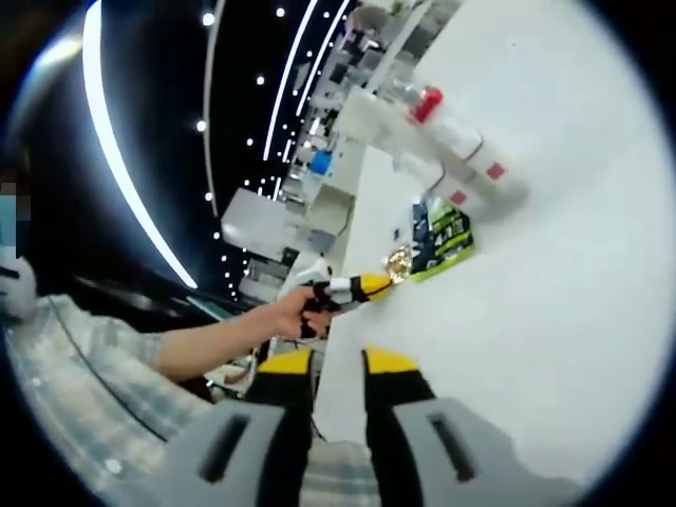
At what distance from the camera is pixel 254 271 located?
5061 mm

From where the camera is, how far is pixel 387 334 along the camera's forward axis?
32.0 cm

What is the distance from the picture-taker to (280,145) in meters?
5.044

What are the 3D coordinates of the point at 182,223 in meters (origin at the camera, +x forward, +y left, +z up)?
(3.144, 2.729, 0.490)

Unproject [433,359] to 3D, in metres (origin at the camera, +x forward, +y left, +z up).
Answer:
(0.210, -0.106, -0.121)

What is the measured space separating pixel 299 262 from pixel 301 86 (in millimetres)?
4775

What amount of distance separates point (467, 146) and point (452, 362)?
20.2cm

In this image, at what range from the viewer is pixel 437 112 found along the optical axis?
0.460ft

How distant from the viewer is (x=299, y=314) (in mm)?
380

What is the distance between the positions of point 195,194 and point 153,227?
5.227 ft

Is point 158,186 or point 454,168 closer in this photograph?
point 454,168

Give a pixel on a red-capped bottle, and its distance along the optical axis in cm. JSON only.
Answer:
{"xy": [427, 105], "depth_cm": 14.4}

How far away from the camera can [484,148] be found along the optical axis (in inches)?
5.26

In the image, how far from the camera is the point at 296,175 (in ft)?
16.551

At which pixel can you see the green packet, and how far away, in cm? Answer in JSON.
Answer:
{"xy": [440, 235], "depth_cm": 27.2}

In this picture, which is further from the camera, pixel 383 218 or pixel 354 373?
pixel 383 218

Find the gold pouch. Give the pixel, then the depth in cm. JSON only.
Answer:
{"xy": [397, 262], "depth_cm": 36.8}

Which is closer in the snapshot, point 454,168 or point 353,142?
point 454,168

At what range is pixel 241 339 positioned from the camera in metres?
0.311

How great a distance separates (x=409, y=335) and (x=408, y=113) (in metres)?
0.261
